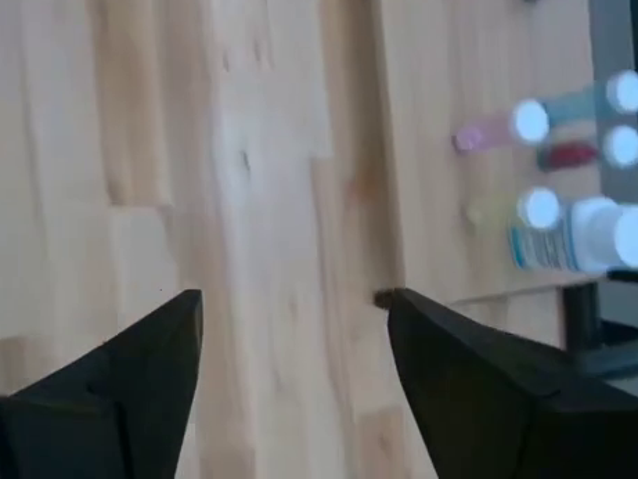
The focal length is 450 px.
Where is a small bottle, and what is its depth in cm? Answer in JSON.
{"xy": [605, 238], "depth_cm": 27.9}
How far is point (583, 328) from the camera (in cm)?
41.6
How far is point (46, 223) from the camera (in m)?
0.305
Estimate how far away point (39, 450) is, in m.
0.041
